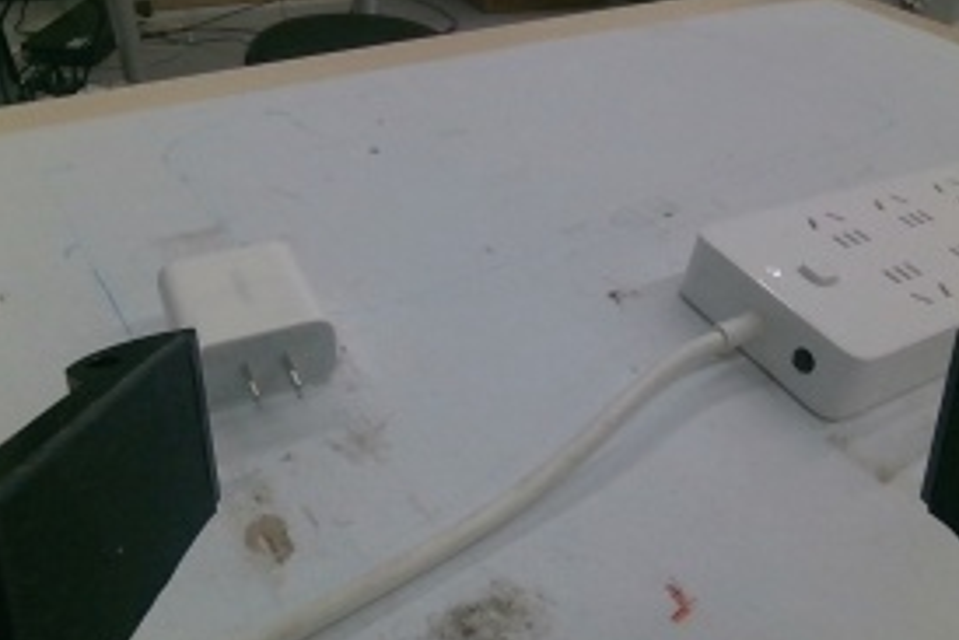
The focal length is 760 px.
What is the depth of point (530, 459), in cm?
24.0
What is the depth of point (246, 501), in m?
0.218
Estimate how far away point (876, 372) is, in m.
0.255
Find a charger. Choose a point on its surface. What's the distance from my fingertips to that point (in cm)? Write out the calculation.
Where the fingertips would meet: at (565, 400), depth ≈ 11.4 cm
Charger: at (236, 292), depth ≈ 24.4 cm
Ahead = object depth - fingertip depth = 24.4 - 11.4 = 13.0 cm
Right of the fingertips ≈ -9.5 cm
Down from the fingertips ≈ -2.6 cm
Distance = √(ahead² + right² + down²) = √(13.0² + (-9.5)² + (-2.6)²) = 16.3 cm
